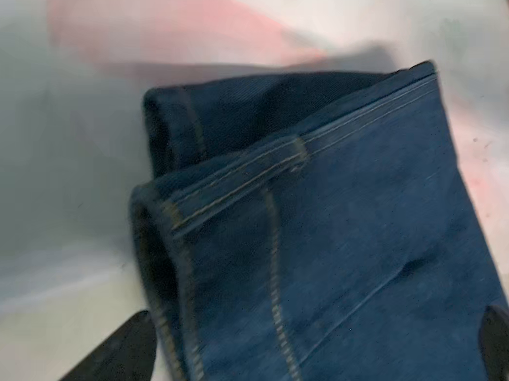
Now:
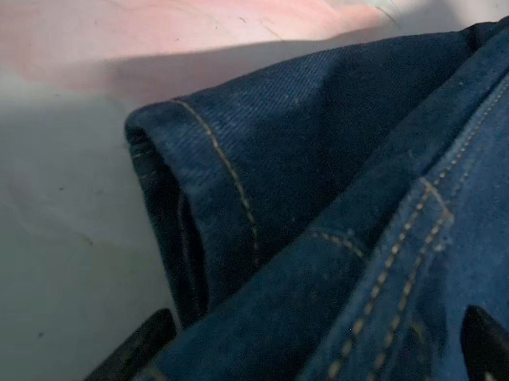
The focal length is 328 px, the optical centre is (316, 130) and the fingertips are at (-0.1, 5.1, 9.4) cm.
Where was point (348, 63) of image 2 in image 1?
[289, 83]
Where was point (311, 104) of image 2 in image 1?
[260, 104]
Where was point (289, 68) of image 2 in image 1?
[247, 79]
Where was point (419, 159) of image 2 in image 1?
[300, 128]
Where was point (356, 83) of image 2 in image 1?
[291, 94]
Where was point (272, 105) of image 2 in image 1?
[232, 99]
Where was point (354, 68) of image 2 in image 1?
[292, 86]
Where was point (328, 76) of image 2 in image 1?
[272, 88]
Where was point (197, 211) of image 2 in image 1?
[173, 136]
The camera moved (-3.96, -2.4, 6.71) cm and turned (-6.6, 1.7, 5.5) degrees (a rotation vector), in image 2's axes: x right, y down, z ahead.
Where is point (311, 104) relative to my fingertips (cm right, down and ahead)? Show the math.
Match in image 1: (260, 104)
Lens distortion: small
Corrected for the turn = (260, 104) rotated by (6.6, -1.7, -5.5) degrees = (245, 71)
Parallax in x = 245 − 311 = -66 px
Pixels from centre = 245 − 316 = -71 px
Depth = (focal length × move right − pixels from centre × move ahead) ÷ parallax = (328 × (-3.96) − (-71) × 6.71) ÷ (-66) = (-1298.88 − (-476.41)) ÷ (-66) = -822.47 ÷ (-66) = 12.5 cm
Right of the camera = (x − centre x) × depth ÷ focal length = (311 − 316) × 12.5 ÷ 328 = -0.2 cm
Down from the camera = (y − centre y) × depth ÷ focal length = (104 − 130) × 12.5 ÷ 328 = -1.0 cm
Offset = (right, down, depth) − fingertips = (-0.2, -1.0, 12.5) − (-0.1, 5.1, 9.4) = (-0.1, -6.1, 3.1) cm
Between the fingers? no
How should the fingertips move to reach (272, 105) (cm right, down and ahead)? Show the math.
Match in image 1: (232, 99)
Lens distortion: small
Corrected for the turn = (232, 99) rotated by (6.6, -1.7, -5.5) degrees = (216, 69)
Parallax in x = 216 − 272 = -56 px
Pixels from centre = 216 − 316 = -100 px
Depth = (focal length × move right − pixels from centre × move ahead) ÷ parallax = (328 × (-3.96) − (-100) × 6.71) ÷ (-56) = (-1298.88 − (-671)) ÷ (-56) = -627.88 ÷ (-56) = 11.2 cm
Right of the camera = (x − centre x) × depth ÷ focal length = (272 − 316) × 11.2 ÷ 328 = -1.5 cm
Down from the camera = (y − centre y) × depth ÷ focal length = (105 − 130) × 11.2 ÷ 328 = -0.9 cm
Offset = (right, down, depth) − fingertips = (-1.5, -0.9, 11.2) − (-0.1, 5.1, 9.4) = (-1.4, -6.0, 1.8) cm
Between the fingers? no
